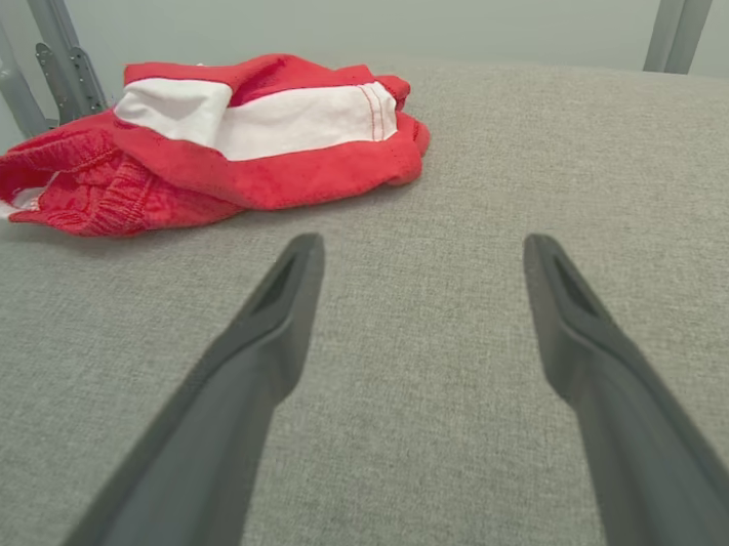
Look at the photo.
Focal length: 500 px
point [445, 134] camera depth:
324 mm
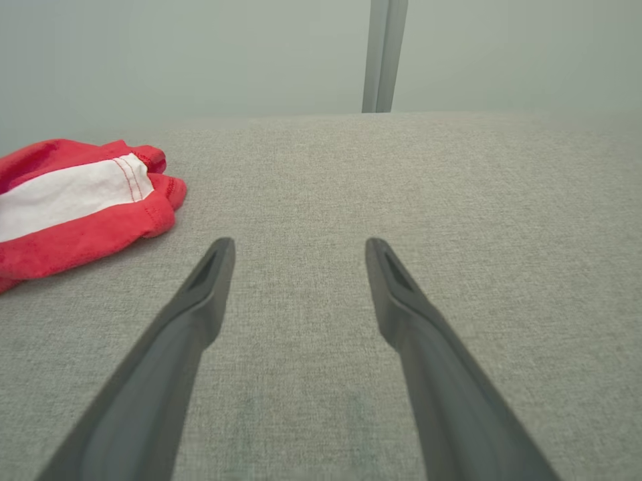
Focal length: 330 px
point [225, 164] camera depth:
300 mm
